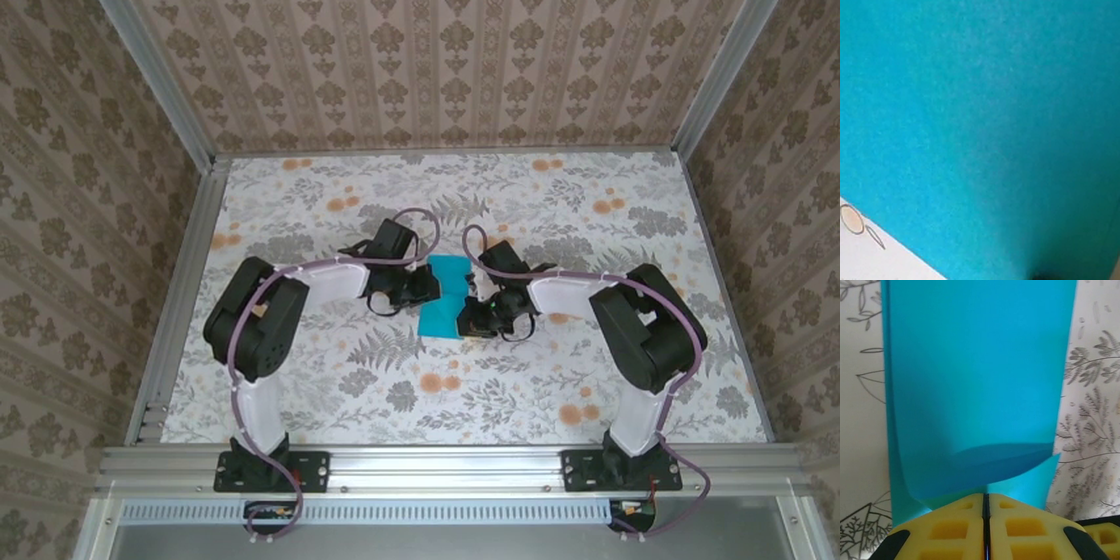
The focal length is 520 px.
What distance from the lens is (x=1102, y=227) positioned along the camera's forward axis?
0.079 m

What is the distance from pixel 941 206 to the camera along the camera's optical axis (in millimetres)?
102

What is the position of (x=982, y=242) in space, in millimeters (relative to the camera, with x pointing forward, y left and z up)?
(98, -1, -19)

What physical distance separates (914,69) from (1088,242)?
42 millimetres

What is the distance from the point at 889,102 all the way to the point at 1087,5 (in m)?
0.048

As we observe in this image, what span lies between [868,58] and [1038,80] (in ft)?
0.130

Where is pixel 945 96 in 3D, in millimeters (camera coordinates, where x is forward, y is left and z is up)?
(90, 6, 8)

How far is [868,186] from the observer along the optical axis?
0.117m

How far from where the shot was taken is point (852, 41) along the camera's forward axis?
0.103 m

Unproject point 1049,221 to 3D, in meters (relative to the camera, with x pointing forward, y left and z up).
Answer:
(0.085, -0.011, -0.013)

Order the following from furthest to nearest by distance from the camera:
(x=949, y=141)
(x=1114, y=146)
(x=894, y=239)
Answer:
(x=894, y=239), (x=949, y=141), (x=1114, y=146)

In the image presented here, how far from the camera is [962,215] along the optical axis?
9.9cm

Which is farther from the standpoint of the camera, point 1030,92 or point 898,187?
point 898,187

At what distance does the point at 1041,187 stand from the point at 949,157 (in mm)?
20

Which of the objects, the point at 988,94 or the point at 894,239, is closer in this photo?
the point at 988,94

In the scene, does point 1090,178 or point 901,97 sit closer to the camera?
point 1090,178

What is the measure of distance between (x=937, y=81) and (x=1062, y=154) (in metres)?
0.026

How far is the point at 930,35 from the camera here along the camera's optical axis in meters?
0.087

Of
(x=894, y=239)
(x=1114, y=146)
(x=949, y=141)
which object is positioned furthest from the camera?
(x=894, y=239)

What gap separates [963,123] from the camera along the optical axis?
9.0cm

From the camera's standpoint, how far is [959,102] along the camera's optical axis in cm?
8.9

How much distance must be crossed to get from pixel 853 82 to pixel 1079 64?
0.176 feet

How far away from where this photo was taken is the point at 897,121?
0.334 ft
